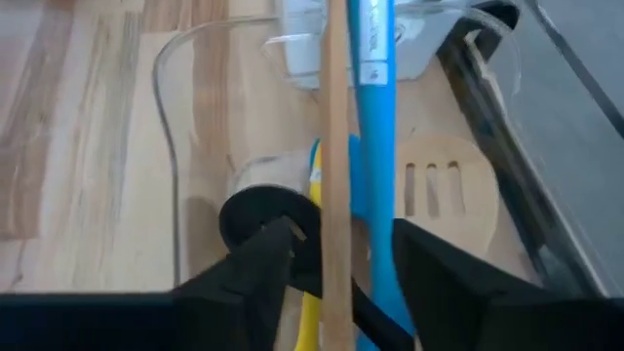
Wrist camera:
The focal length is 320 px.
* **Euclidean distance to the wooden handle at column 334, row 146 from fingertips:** 1.3 in
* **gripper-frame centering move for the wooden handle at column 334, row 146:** left by 0.1 in, up by 0.9 in
